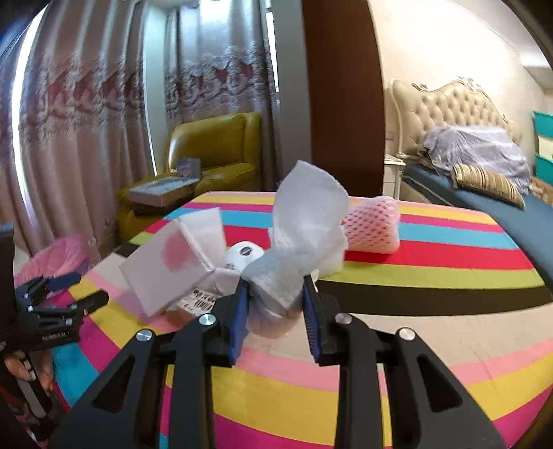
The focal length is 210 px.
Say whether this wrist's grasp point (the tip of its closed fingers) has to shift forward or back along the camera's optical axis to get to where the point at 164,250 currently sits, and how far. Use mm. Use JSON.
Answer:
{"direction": "forward", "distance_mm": 54}

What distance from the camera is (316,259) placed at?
0.371 feet

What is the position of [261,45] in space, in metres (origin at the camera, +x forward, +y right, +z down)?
(1.256, -0.125, -1.493)

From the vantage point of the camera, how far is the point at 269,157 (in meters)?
1.702

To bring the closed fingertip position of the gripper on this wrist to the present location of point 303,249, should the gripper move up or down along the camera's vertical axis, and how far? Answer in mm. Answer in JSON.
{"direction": "up", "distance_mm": 25}

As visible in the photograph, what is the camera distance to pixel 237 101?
5.154 ft

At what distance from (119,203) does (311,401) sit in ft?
5.310

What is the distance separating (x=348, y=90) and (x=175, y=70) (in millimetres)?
1783

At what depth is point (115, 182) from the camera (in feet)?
3.922

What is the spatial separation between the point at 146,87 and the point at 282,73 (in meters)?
1.139

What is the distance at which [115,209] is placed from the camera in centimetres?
121.4

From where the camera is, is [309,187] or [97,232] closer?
[309,187]

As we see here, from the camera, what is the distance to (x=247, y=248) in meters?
0.209

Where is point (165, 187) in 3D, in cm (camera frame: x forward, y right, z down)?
(108.9, -64.1, -23.0)

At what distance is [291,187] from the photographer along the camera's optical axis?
119mm

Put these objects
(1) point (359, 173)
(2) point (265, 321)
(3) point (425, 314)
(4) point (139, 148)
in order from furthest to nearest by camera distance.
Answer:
(4) point (139, 148), (1) point (359, 173), (3) point (425, 314), (2) point (265, 321)

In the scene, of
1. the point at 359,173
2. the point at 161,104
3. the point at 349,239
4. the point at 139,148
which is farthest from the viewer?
the point at 161,104

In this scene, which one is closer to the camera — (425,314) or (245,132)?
(425,314)

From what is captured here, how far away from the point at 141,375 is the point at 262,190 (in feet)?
5.954

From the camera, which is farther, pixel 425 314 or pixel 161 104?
pixel 161 104

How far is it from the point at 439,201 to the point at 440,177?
205mm

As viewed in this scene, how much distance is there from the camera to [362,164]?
68.0 centimetres

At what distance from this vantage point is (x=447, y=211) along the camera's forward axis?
1.173ft

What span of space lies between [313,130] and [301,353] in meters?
0.671

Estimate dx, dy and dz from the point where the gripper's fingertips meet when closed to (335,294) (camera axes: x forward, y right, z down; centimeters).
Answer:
(8.1, 6.0, 3.4)

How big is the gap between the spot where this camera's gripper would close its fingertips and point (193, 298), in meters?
0.096

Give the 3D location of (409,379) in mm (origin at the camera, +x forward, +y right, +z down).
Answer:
(43, 41, 47)
